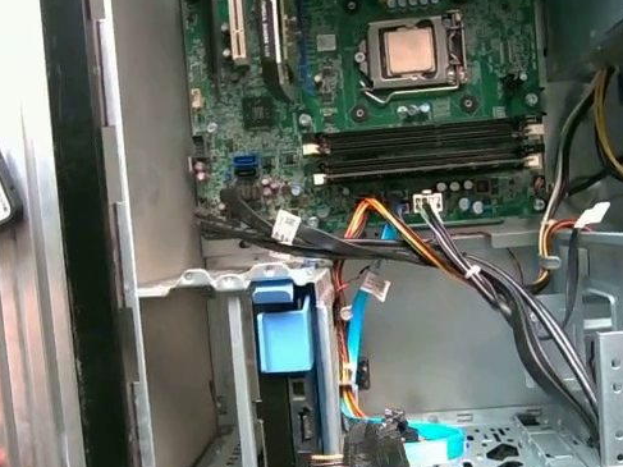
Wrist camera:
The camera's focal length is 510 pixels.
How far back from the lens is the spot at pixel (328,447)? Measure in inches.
8.7in
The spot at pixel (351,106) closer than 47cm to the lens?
Yes
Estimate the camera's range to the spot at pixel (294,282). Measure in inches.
8.7in
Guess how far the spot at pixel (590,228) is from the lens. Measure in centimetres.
27.4cm
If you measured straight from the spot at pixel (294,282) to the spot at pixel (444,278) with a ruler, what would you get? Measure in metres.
0.181m
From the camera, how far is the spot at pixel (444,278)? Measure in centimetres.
36.8cm
